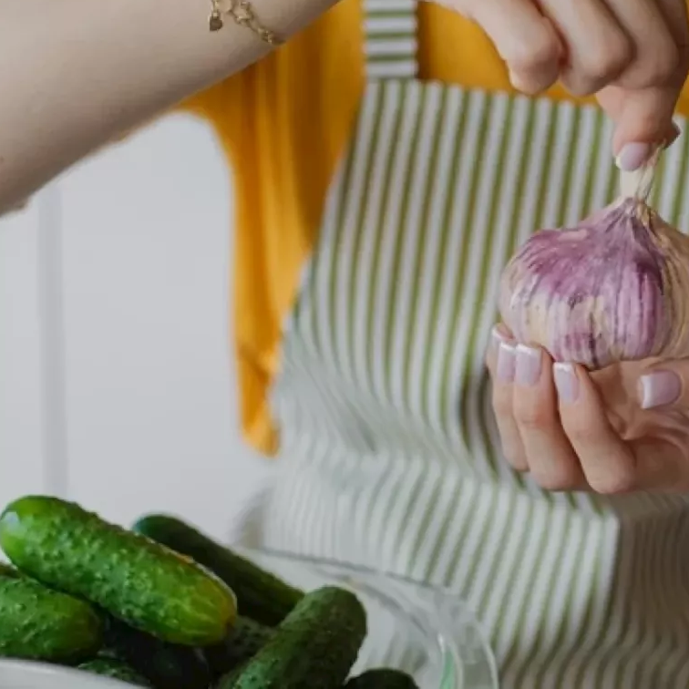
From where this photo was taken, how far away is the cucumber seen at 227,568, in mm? 609 mm
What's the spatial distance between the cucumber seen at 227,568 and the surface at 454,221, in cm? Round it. 16 cm
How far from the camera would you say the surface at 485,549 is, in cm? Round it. 70 cm
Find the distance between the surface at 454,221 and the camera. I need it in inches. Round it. 27 in
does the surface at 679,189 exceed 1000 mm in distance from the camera Nope
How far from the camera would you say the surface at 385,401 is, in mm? 697 mm
